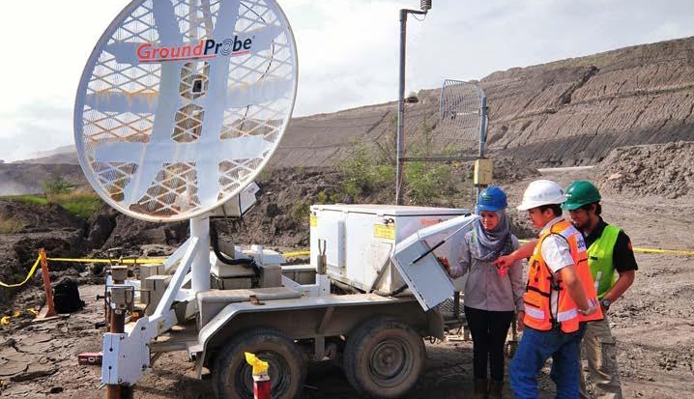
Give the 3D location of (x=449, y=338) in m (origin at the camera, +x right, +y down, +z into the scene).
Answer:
(1.38, 1.89, 7.49)

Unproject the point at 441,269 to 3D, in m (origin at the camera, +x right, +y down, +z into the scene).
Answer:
(0.87, 0.65, 5.15)

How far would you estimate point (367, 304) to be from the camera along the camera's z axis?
205 inches

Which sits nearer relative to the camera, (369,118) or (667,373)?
(667,373)

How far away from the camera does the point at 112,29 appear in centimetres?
566

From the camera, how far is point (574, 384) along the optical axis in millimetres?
4286

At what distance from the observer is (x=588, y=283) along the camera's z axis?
408 cm

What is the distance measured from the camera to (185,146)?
570cm

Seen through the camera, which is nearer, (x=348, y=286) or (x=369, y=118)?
(x=348, y=286)

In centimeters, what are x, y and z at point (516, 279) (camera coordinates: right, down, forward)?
(155, 74, 512)

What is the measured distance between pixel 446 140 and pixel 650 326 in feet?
19.3

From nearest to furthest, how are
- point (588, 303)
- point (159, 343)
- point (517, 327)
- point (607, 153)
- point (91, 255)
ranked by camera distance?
point (588, 303)
point (159, 343)
point (517, 327)
point (91, 255)
point (607, 153)

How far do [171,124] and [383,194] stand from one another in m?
15.1

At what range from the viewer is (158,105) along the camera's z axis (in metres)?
5.86

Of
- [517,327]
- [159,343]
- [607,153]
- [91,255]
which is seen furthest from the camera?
[607,153]

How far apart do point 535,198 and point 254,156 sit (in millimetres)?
2651

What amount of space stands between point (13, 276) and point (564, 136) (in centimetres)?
3333

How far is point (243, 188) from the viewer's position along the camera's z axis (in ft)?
16.7

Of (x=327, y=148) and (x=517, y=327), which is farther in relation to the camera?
(x=327, y=148)

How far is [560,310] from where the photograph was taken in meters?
4.07

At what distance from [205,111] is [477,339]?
142 inches

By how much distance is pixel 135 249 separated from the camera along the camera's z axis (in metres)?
16.6

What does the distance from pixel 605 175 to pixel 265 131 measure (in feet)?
71.5
